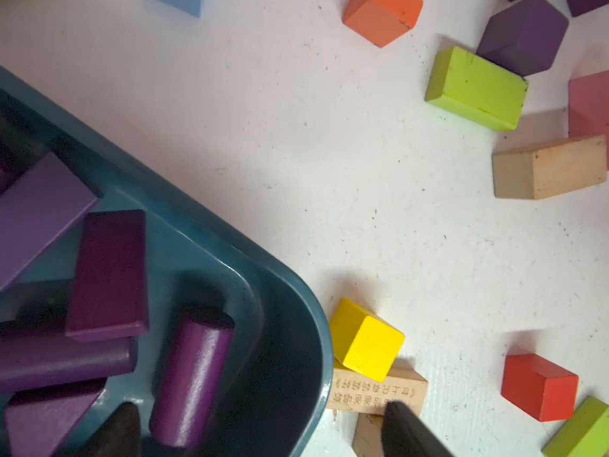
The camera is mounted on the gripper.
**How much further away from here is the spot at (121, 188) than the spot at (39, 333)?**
Roughly 0.024 metres.

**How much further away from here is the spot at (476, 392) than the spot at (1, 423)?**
Roughly 0.109 metres.

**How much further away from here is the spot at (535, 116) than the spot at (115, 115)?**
Roughly 0.099 metres.

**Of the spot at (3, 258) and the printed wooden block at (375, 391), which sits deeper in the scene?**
The printed wooden block at (375, 391).

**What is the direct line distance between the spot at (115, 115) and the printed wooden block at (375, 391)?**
Roughly 0.210 metres.

